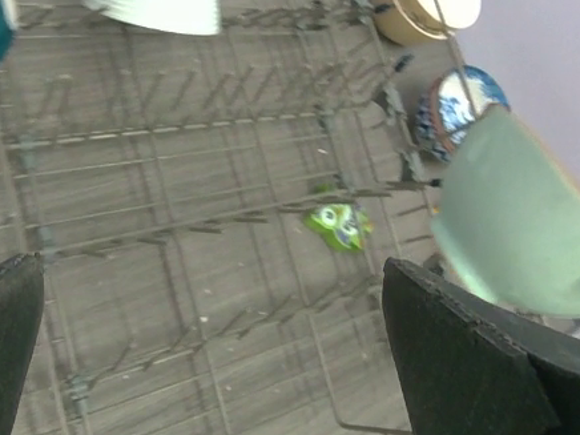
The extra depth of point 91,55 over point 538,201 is 24.9 cm.
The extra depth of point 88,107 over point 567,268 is 23.7 cm.
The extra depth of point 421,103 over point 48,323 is 26.6 cm.
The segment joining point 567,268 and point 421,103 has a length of 47.1 cm.
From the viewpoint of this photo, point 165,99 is 54.2 cm away.
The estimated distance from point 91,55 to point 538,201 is 40.7 cm.
